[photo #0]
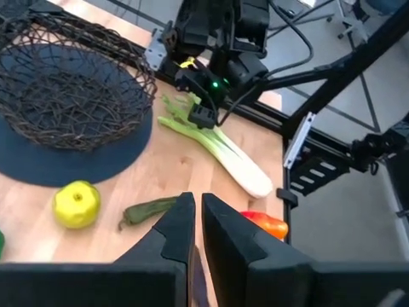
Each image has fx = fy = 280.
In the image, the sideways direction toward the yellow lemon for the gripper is left.
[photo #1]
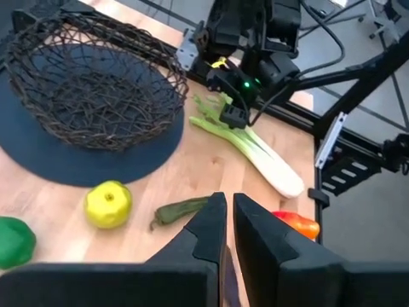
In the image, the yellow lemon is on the left.
